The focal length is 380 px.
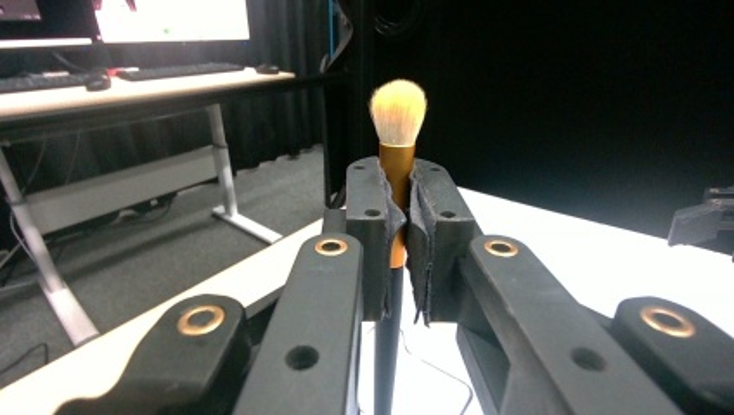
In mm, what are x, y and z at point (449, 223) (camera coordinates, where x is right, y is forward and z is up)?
(18, 82, -4)

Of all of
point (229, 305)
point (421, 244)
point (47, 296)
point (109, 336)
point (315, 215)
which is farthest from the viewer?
point (315, 215)

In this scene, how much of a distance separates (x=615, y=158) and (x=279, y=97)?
2035 millimetres

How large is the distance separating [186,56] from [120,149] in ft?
1.777

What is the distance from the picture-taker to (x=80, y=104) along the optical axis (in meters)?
0.886

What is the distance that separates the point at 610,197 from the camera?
37.02 inches

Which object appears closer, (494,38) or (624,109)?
(624,109)

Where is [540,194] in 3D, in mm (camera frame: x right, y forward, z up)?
(499, 1076, 38)

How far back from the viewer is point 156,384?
4.7 cm

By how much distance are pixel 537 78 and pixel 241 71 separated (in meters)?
1.068

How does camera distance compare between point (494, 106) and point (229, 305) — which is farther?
point (494, 106)

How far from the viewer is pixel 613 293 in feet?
1.318

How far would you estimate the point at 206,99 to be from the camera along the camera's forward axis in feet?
3.472

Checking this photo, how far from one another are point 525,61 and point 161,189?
1.465 m

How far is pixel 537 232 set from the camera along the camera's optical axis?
51.6cm

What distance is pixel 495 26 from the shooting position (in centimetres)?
108.7

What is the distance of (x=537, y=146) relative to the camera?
3.464 ft
